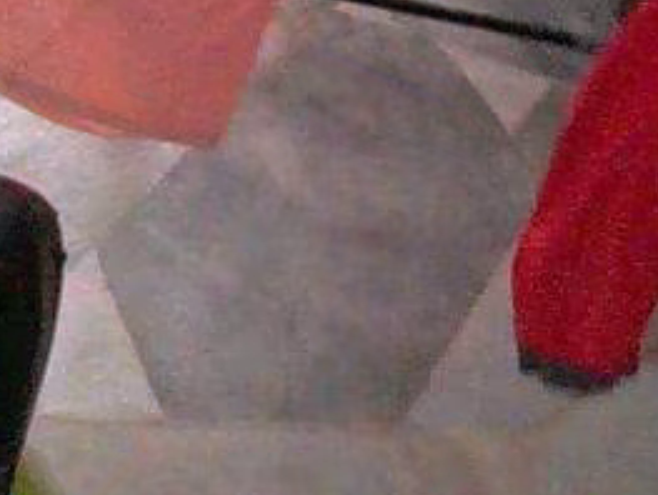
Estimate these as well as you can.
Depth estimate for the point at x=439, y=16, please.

109.3 cm

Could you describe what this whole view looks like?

The view is a blurry look at a grey surface with large angular shapes on it, like a patterned floor. A salmon-coloured object with a curved edge is at the upper left and a bright red, fuzzy-looking object with a dark end is at the right. A black shape sits at the left edge, and a thin dark bar crosses the top.

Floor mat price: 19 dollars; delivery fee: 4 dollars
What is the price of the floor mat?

19 dollars

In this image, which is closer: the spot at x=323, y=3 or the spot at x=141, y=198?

the spot at x=141, y=198

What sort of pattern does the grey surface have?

Large angular, geometric shapes

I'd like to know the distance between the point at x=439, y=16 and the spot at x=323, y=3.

12.7 cm

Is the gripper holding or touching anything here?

No gripper can be clearly made out, and nothing is plainly being held.

